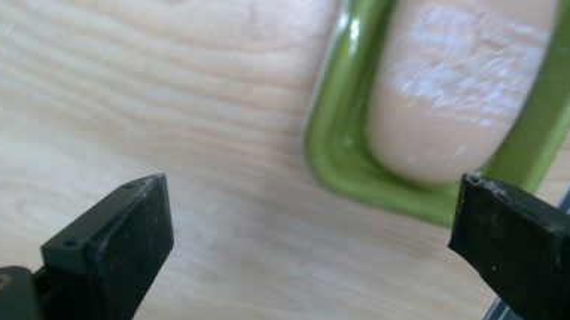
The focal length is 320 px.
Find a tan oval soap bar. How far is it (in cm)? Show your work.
Position in the image: (465, 51)
Endpoints: (379, 62), (525, 101)
Size in the image = √((525 - 379)² + (101 - 62)²) = 151 px
Actual size ≈ 6.2 cm
Distance = focal length · actual size / size in the image = 320 · 6.2 / 151 = 13.1 cm
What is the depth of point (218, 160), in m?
0.155
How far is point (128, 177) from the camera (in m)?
0.157
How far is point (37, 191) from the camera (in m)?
0.158
